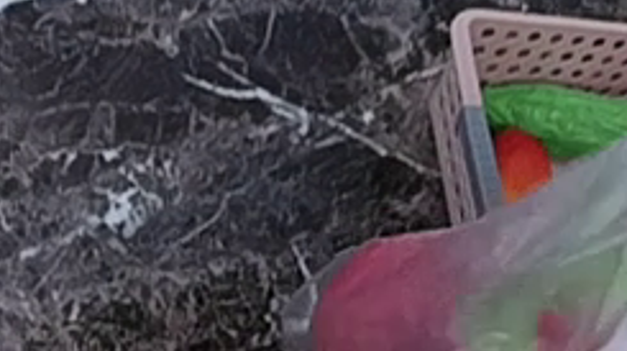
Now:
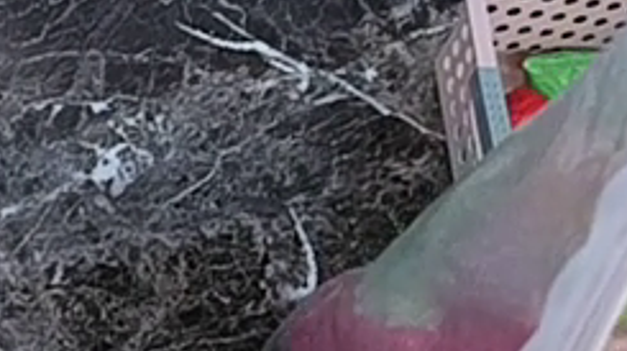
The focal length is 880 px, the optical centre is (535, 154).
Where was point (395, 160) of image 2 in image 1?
[393, 197]
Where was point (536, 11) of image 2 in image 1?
[522, 50]
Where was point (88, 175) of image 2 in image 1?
[101, 219]
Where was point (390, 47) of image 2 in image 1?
[386, 90]
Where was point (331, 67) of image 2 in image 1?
[330, 112]
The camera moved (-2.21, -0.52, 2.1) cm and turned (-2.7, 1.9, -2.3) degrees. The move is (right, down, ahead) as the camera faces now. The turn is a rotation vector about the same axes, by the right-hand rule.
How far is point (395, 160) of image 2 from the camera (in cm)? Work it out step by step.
In image 1: (393, 197)
Lens distortion: small
With the camera's turn undone = (393, 197) rotated by (2.7, -1.9, 2.3) degrees = (362, 149)
Shift in x = 362 − 395 = -33 px
Pixels from centre = 362 − 535 = -173 px
Depth = (focal length × move right − pixels from centre × move ahead) / shift = (880 × (-2.21) − (-173) × 2.1) / (-33) = (-1944.8 − (-363.3)) / (-33) = -1581.5 / (-33) = 47.9 cm
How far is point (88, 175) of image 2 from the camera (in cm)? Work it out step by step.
In image 1: (101, 219)
Lens distortion: too large to triangulate
Estimated depth ≈ 39.2 cm
